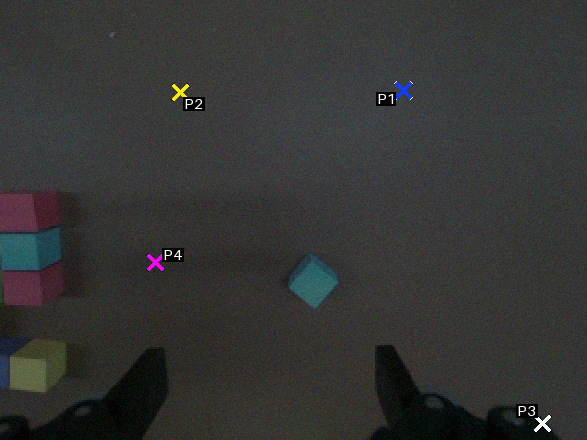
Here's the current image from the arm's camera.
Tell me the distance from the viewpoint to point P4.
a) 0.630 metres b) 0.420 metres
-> a
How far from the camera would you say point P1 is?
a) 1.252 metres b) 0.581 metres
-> b
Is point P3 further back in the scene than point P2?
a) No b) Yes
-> a
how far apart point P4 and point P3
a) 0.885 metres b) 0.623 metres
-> b
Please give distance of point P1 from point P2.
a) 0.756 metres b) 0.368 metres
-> b
